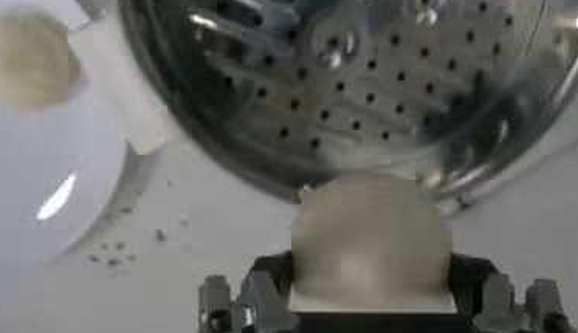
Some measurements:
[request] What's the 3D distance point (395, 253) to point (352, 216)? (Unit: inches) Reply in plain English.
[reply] The 3D distance between point (395, 253) and point (352, 216) comes to 1.0 inches.
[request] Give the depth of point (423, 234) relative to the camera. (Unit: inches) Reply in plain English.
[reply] Point (423, 234) has a depth from the camera of 8.8 inches.
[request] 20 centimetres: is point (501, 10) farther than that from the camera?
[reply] yes
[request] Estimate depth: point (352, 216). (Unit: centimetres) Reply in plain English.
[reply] Point (352, 216) lies at roughly 22.6 centimetres from the camera.
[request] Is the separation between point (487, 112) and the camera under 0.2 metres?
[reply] no
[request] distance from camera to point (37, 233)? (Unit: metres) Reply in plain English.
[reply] Point (37, 233) sits 0.536 metres from the camera.
